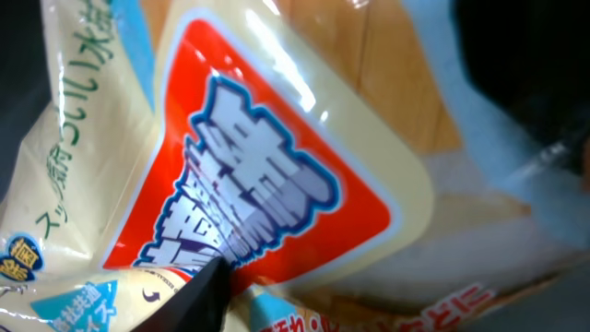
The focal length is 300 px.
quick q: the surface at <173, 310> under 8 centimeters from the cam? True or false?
true

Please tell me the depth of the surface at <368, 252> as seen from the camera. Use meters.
approx. 0.081 meters

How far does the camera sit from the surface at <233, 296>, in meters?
approx. 0.094 meters

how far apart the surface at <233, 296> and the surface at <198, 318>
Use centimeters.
approx. 2.6 centimeters

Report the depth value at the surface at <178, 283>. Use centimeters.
approx. 10.2 centimeters

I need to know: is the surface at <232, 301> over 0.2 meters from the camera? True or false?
false

